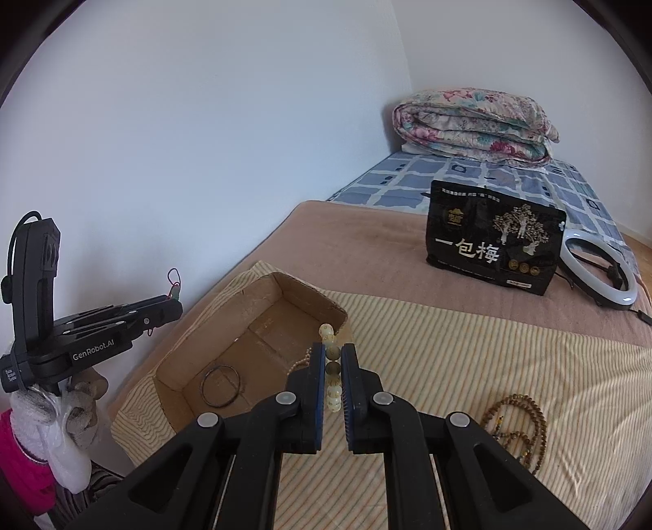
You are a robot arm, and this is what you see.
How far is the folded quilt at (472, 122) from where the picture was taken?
745 mm

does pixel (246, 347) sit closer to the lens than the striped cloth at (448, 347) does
no

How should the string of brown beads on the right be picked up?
Grip a small section of the beads gently and lift slowly so that the string is not strained.

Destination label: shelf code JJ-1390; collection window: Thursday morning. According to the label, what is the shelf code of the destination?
JJ-1390

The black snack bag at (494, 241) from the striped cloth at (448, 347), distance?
187 mm

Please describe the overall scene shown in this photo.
A bed stands against plain white walls and is covered with several layers of cloth, with a folded floral quilt at the far end. An open cardboard box, a black printed package, a white ring-shaped object and strings of beads rest on it. Black gripper jaws extend from the bottom, and a gloved hand with another black device labelled GenRobot is visible on the left.

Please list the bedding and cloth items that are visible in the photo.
Folded floral quilt, blue patterned sheet, pinkish-brown sheet, striped cloth

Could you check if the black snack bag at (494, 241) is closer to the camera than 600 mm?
yes

